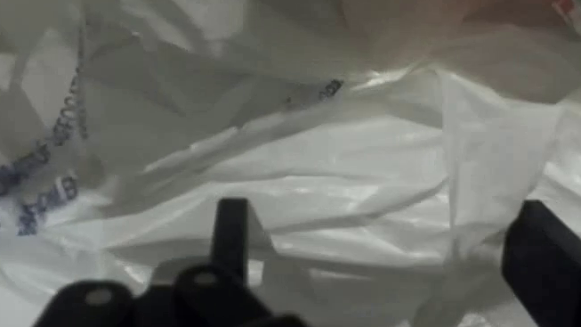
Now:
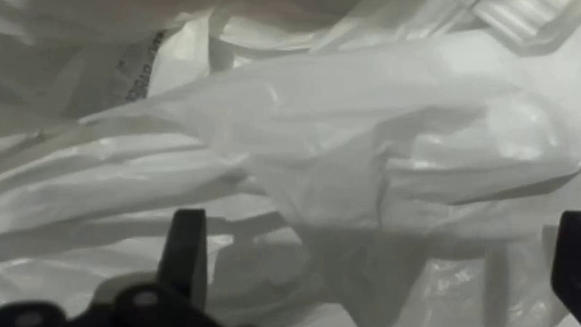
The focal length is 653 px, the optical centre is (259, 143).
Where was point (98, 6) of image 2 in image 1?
[282, 43]
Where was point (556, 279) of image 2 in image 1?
on the gripper
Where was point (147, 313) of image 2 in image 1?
on the gripper
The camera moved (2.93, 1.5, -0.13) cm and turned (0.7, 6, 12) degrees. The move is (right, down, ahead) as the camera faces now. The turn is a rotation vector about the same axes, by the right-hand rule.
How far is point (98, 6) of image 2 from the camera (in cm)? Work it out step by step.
In image 1: (282, 43)
Lens distortion: small
With the camera's turn undone = (282, 43) rotated by (-0.7, -6, -12) degrees = (194, 55)
Shift in x = 194 − 98 = 96 px
Pixels from centre = 194 − 259 = -65 px
Depth = (focal length × move right − pixels from centre × move ahead) / shift = (653 × 2.93 − (-65) × (-0.13)) / 96 = (1913.29 − 8.45) / 96 = 1904.84 / 96 = 19.8 cm
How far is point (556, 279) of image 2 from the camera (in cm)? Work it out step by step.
In image 1: it moves with the camera, so can't triangulate
Depth ≈ 15.9 cm
